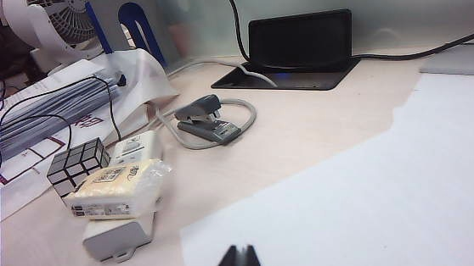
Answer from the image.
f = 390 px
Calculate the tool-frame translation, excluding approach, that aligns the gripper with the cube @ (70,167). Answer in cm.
Left: 23.7 centimetres / down: 22.2 centimetres
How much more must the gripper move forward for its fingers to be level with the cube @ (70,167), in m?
0.279 metres
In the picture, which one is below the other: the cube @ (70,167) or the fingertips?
The fingertips
